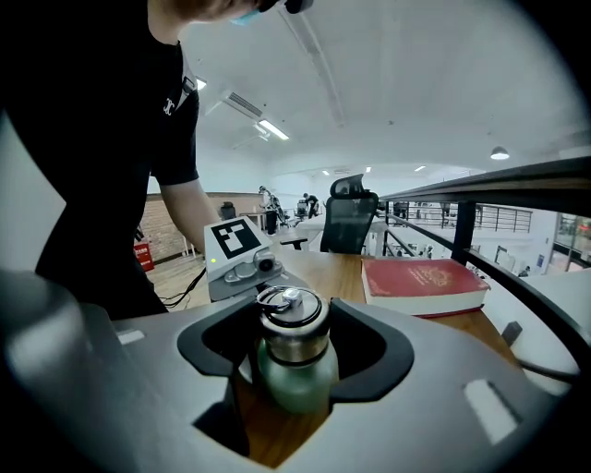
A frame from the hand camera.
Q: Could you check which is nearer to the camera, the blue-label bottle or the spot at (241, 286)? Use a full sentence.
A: I can't tell, because I don't see any blue-label bottle.
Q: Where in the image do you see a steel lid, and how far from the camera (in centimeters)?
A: (291, 320), 7.6cm
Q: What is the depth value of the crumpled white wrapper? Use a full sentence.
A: No crumpled white wrapper in view, so I can't say.
